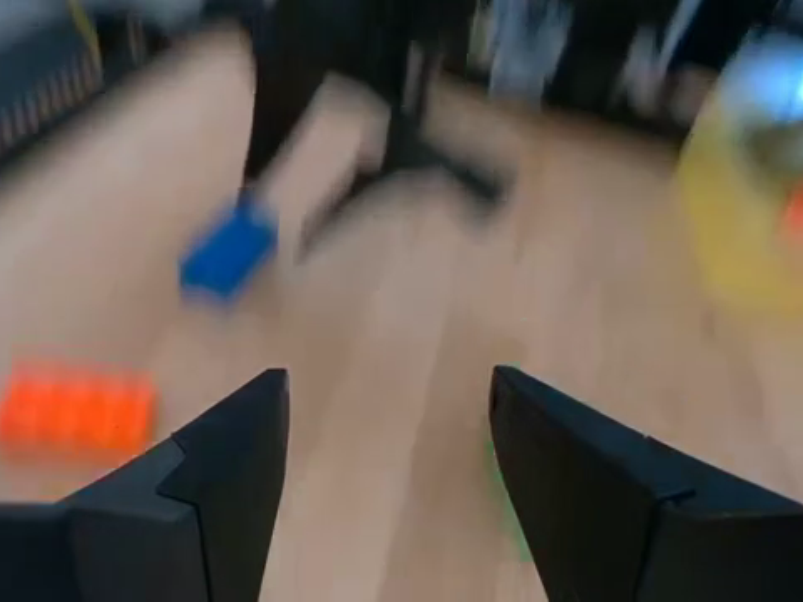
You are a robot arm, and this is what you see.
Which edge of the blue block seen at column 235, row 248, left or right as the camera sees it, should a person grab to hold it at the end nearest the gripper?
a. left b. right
b
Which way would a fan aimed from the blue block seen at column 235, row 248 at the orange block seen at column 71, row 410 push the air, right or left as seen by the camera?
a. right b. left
b
